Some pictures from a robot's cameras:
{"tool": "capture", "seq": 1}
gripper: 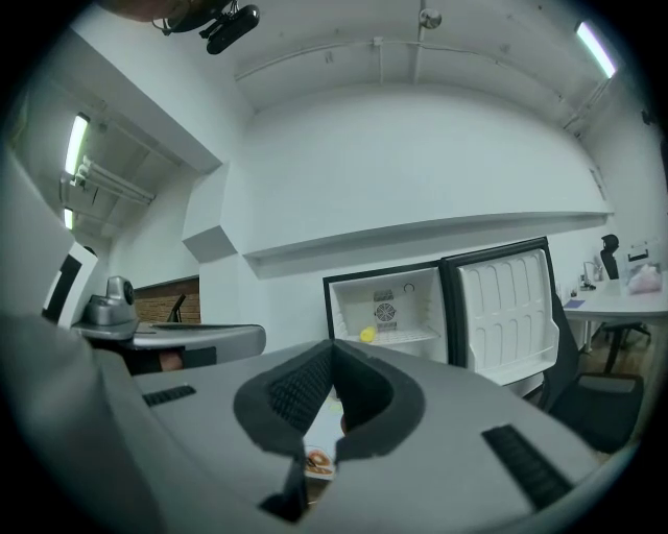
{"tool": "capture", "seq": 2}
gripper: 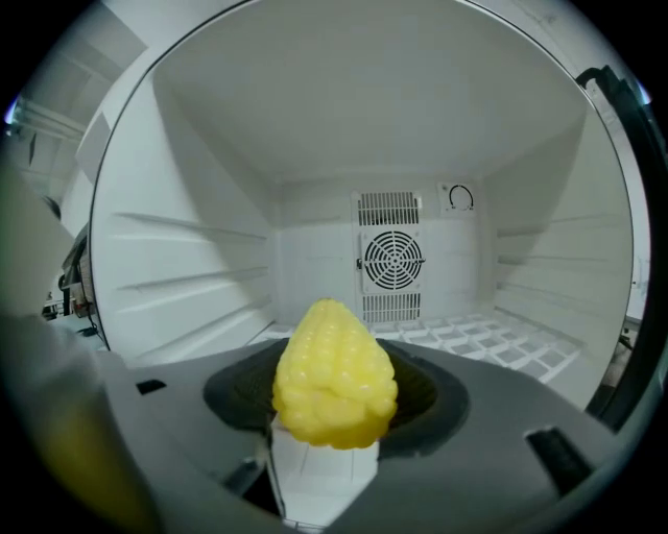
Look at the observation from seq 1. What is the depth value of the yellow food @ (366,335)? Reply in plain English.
The scene depth at the yellow food @ (366,335) is 511 millimeters.

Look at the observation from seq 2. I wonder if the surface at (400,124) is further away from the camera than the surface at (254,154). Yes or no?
no

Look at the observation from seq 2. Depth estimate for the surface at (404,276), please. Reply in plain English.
The depth of the surface at (404,276) is 204 millimeters.

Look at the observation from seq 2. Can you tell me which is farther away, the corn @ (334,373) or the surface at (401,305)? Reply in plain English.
When the corn @ (334,373) and the surface at (401,305) are compared by camera distance, the farther is the surface at (401,305).

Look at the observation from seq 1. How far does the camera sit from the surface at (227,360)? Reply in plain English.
The distance between the camera and the surface at (227,360) comes out to 87 millimeters.

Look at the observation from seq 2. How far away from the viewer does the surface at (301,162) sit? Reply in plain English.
The surface at (301,162) appears at a camera distance of 178 millimeters.

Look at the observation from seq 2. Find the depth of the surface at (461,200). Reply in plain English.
Seen from the camera, the surface at (461,200) lies at a depth of 190 millimeters.

